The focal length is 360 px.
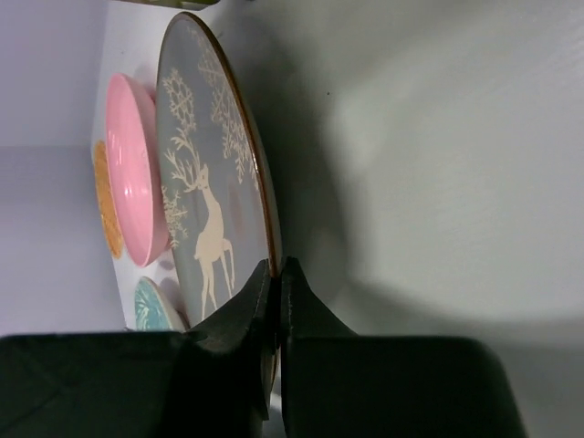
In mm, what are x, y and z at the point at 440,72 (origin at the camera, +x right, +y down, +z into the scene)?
(44, -45, 109)

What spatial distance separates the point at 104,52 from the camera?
511 mm

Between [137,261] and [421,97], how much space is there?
0.370 m

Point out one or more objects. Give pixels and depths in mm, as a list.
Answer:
- deer plate (205, 182): 228 mm

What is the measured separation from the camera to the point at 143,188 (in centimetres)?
40.6

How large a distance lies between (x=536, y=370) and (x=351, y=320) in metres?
0.072

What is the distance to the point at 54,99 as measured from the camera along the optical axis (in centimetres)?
62.0

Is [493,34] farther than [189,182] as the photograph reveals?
No

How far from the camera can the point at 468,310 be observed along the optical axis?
0.111 metres

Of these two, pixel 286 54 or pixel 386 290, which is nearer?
pixel 386 290

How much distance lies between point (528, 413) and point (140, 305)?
41.3 cm

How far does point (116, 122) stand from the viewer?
0.421 meters

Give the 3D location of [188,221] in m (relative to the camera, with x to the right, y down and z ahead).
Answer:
(-0.077, 0.000, 0.265)

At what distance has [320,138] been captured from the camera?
0.514 feet

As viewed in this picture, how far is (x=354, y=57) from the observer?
0.443 feet

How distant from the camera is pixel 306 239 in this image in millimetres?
175

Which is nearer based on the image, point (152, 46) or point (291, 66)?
point (291, 66)
